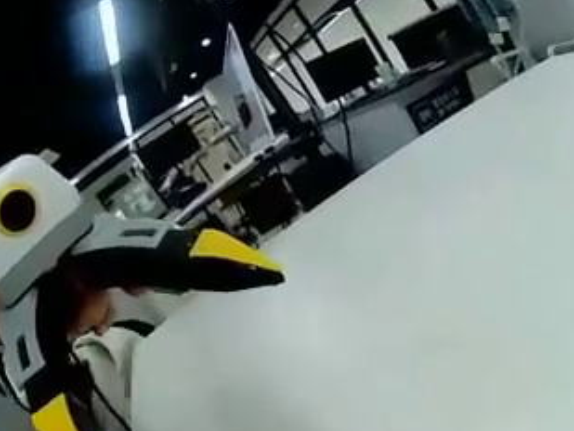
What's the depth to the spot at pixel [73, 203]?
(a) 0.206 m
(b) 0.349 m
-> a
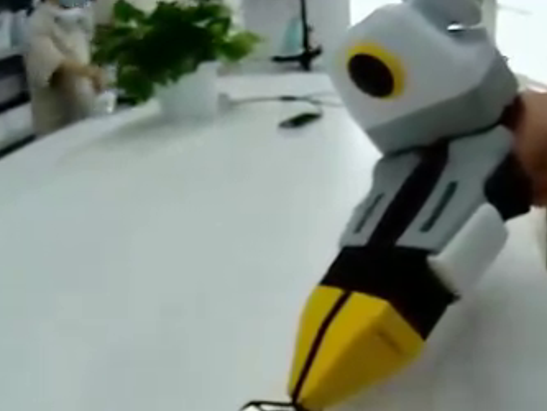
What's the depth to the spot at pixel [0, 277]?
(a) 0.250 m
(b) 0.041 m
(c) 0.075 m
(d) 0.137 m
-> a
